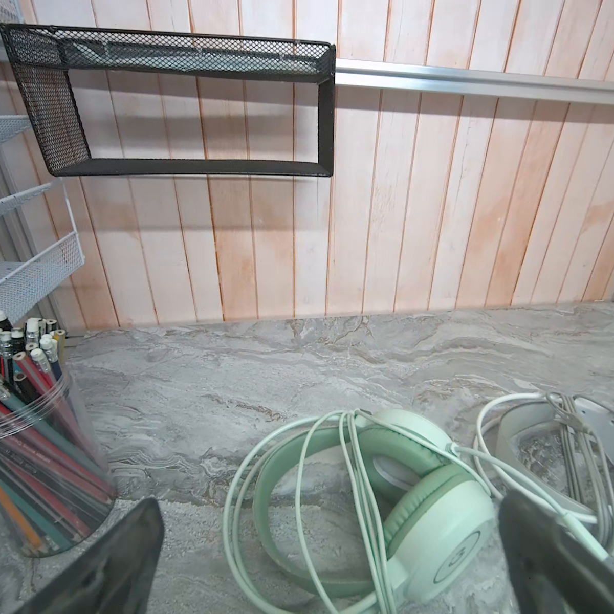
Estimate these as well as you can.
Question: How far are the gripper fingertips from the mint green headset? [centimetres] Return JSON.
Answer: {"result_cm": 19.3}

